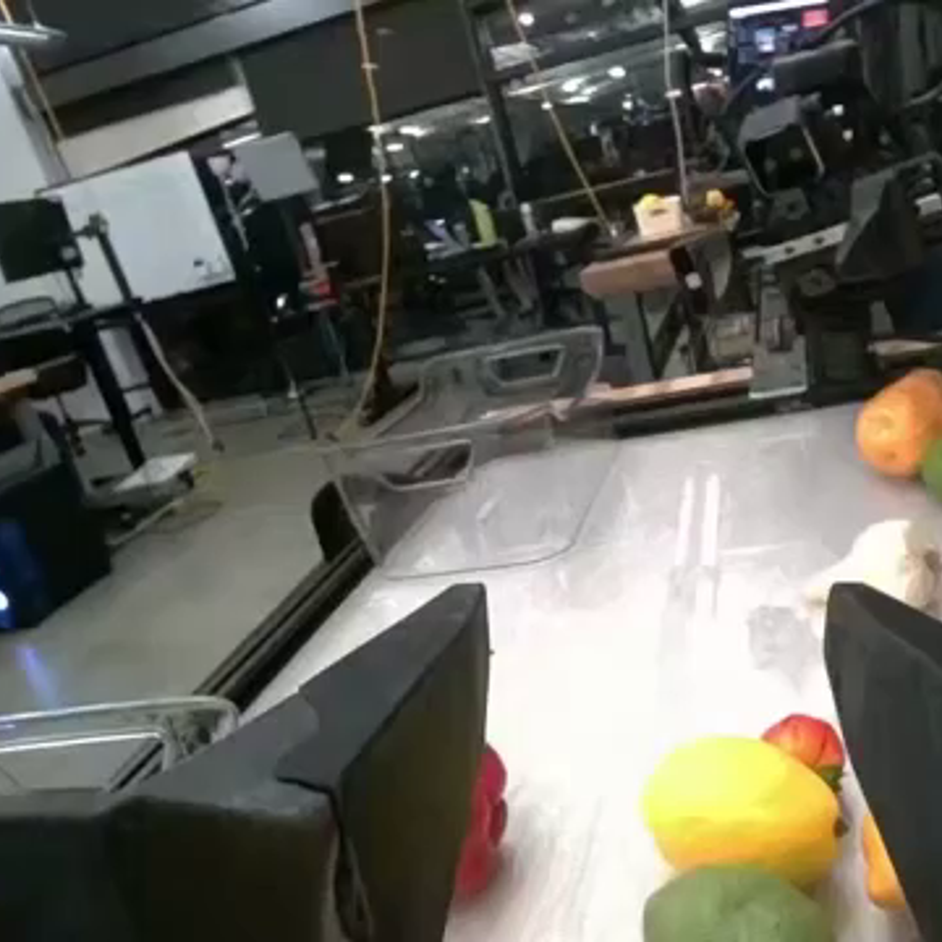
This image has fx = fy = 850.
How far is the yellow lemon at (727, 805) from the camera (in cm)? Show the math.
True size: about 6.3 cm
Opposite edges: (644, 795), (836, 820)
Apparent size = sqrt((836 - 644)^2 + (820 - 795)^2) = 194 px
Distance from the camera = focal length * true size / apparent size = 850 * 6.3 / 194 = 27.6 cm
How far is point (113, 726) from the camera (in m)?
0.295
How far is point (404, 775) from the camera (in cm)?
7.2
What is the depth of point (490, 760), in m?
0.333
